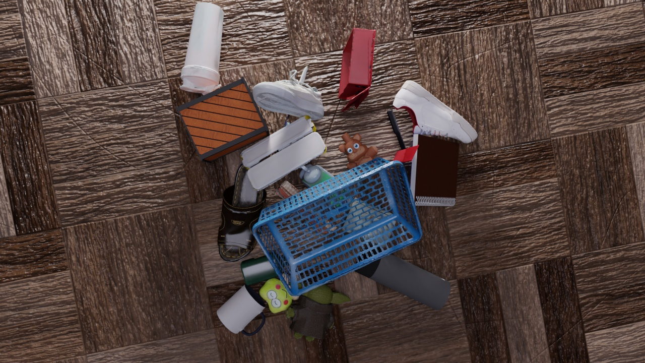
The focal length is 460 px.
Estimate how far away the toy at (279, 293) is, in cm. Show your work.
Edge pixels: (263, 284), (289, 307)
Physical size across the line of sight ≈ 9.0 cm
Size in the image = sqrt((289 - 263)^2 + (307 - 284)^2) = 35 px
Depth = focal length * physical size / size in the image = 460 * 9.0 / 35 = 118.3 cm
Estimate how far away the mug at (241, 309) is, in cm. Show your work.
Edge pixels: (224, 325), (257, 293)
Physical size across the line of sight ≈ 11.8 cm
Size in the image = sqrt((257 - 224)^2 + (325 - 293)^2) = 46 px
Depth = focal length * physical size / size in the image = 460 * 11.8 / 46 = 118.0 cm
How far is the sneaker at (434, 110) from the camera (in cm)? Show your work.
Edge pixels: (400, 87), (473, 141)
Physical size across the line of sight ≈ 23.8 cm
Size in the image = sqrt((473 - 400)^2 + (141 - 87)^2) = 91 px
Depth = focal length * physical size / size in the image = 460 * 23.8 / 91 = 120.3 cm
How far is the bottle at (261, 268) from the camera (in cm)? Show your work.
Edge pixels: (242, 274), (272, 266)
Physical size across the line of sight ≈ 8.0 cm
Size in the image = sqrt((272 - 242)^2 + (274 - 266)^2) = 31 px
Depth = focal length * physical size / size in the image = 460 * 8.0 / 31 = 118.7 cm
